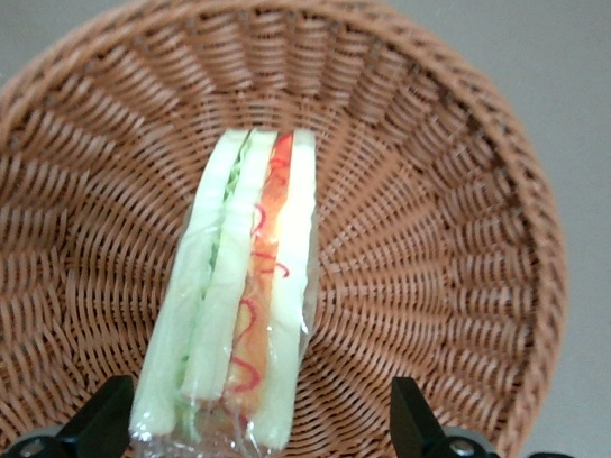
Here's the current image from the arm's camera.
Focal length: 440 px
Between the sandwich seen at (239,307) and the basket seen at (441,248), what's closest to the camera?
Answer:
The sandwich
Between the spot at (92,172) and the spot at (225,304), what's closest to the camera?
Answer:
The spot at (225,304)
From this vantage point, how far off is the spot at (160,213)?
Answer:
23.3 centimetres
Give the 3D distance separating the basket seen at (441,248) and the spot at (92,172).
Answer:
19.7 centimetres
